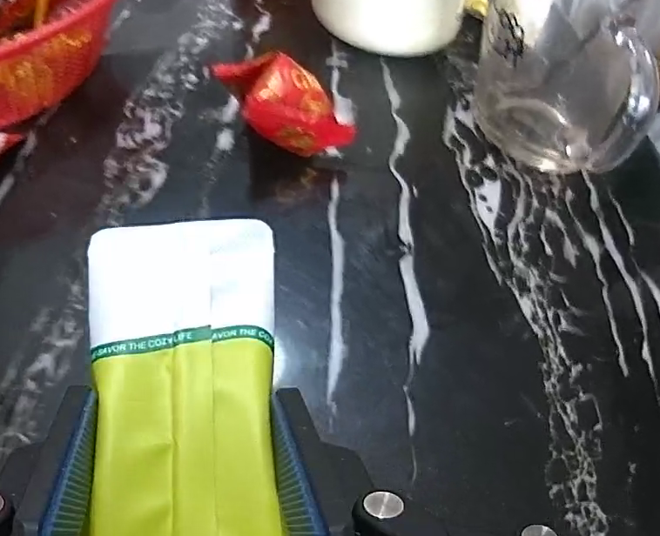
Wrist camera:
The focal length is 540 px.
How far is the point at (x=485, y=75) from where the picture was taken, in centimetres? Roughly 24.4 cm from the viewpoint.
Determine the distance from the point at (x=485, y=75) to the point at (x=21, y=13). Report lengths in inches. Around 9.7 in, point to point.
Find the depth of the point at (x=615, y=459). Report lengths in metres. Around 0.161 m.
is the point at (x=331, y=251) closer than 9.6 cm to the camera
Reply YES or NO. NO.
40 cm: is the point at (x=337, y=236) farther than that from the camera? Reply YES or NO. NO.
